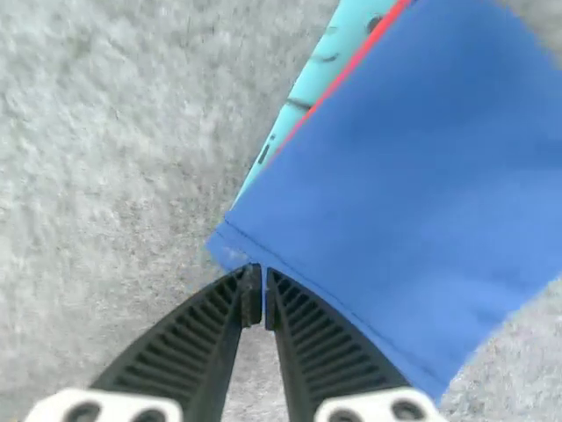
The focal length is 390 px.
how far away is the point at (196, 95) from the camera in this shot Roughly 8.5 inches from the viewpoint.
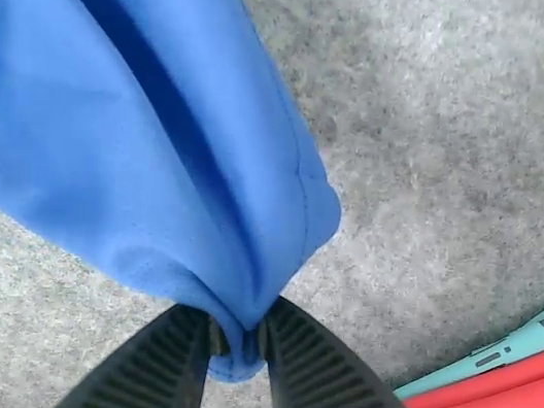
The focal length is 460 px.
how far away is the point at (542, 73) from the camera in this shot Roughly 7.5 inches from the viewpoint.
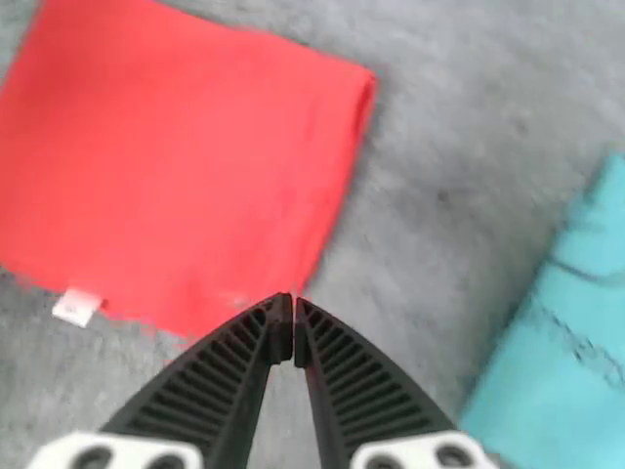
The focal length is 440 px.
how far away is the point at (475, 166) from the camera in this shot Roughly 9.7 inches from the viewpoint.
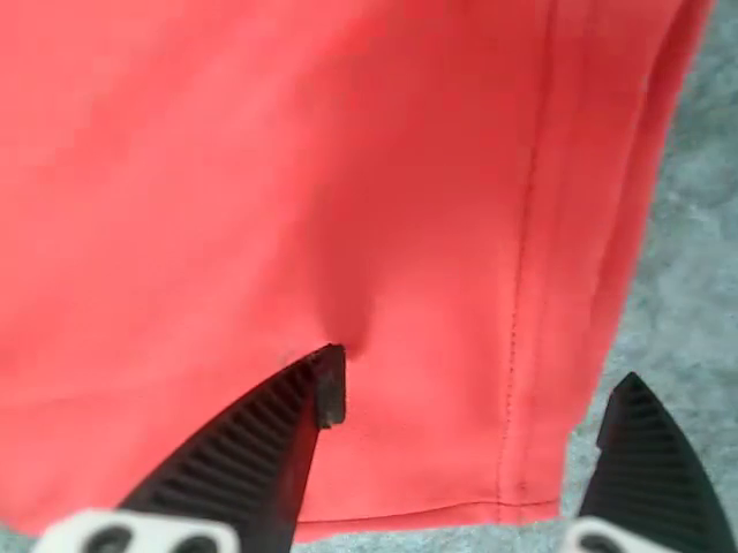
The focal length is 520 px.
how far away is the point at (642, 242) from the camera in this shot Roughly 5.3 inches from the viewpoint.
